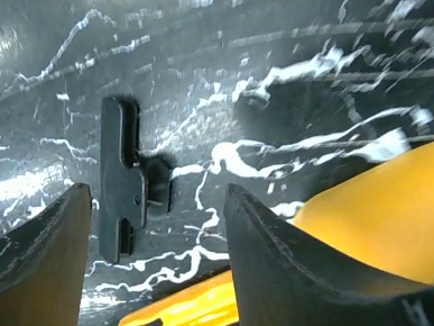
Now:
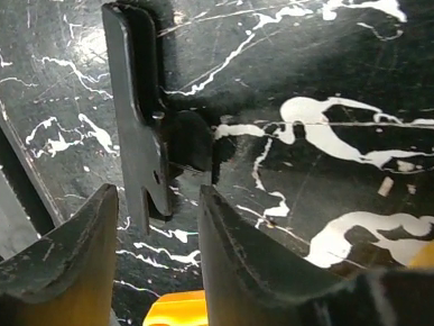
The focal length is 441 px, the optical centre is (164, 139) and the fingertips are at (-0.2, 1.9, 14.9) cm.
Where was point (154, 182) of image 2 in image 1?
[134, 206]
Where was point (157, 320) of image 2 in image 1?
out of view
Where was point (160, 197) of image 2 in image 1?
[139, 217]
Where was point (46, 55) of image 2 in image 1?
[45, 137]
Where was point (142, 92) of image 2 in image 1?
[126, 149]
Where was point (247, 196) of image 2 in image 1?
[191, 216]
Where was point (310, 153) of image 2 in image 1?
[229, 177]
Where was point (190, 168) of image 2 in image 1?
[153, 201]
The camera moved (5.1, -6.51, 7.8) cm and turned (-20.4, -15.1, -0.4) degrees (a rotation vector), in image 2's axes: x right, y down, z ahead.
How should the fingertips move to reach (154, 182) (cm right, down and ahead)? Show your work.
Same point in image 1: (134, 206)
Lens distortion: small
Without the rotation = (134, 206) rotated by (20.4, 15.1, 0.4) degrees = (253, 46)
Shift in y = 46 - 182 = -136 px
Pixels from centre = 46 - 139 = -93 px
Depth = (focal length × move down - pixels from centre × move ahead) / shift = (441 × (-6.51) - (-93) × 7.8) / (-136) = (-2870.91 - (-725.4)) / (-136) = -2145.51 / (-136) = 15.8 cm
Right of the camera = (x - centre x) × depth / focal length = (154 - 164) × 15.8 / 441 = -0.4 cm
Down from the camera = (y - centre y) × depth / focal length = (182 - 139) × 15.8 / 441 = 1.5 cm
Offset = (right, down, depth) - fingertips = (-0.4, 1.5, 15.8) - (-0.2, 1.9, 14.9) = (-0.2, -0.4, 0.9) cm
Between the fingers? maybe
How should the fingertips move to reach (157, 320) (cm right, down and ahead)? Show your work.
Same point in image 1: out of view, so can't triangulate
Depth by eye ≈ 19.0 cm
Right of the camera = (x - centre x) × depth / focal length = (157 - 164) × 19.0 / 441 = -0.3 cm
Down from the camera = (y - centre y) × depth / focal length = (320 - 139) × 19.0 / 441 = 7.8 cm
Offset = (right, down, depth) - fingertips = (-0.3, 7.8, 19.0) - (-0.2, 1.9, 14.9) = (-0.1, 5.9, 4.1) cm
Between the fingers? no
